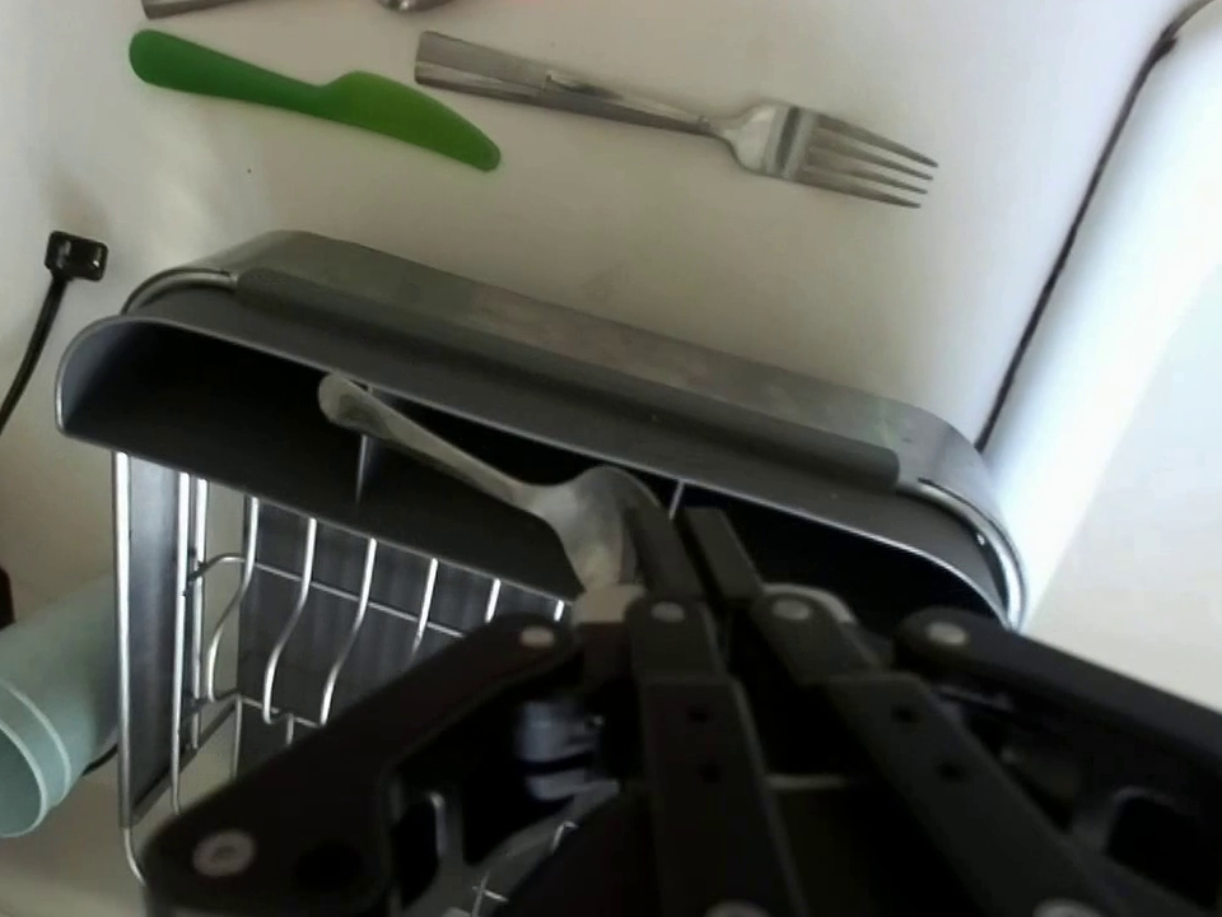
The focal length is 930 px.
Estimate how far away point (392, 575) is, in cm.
44.7
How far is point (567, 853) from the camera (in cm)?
8.8
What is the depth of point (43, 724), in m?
0.43
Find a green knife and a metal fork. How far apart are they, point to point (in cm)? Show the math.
Green knife: pixel (325, 103), depth ≈ 40.1 cm
Metal fork: pixel (782, 142), depth ≈ 35.6 cm
Offset in the image plane ≈ 18.6 cm
Depth offset = 40.1 - 35.6 = 4.5 cm
Distance = √(offset in the image plane² + depth offset²) = √(18.6² + 4.5²) = 19.1 cm
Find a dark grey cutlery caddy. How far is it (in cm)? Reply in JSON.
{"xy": [769, 478], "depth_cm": 26.2}
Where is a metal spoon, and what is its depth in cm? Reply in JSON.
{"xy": [587, 510], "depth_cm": 19.1}
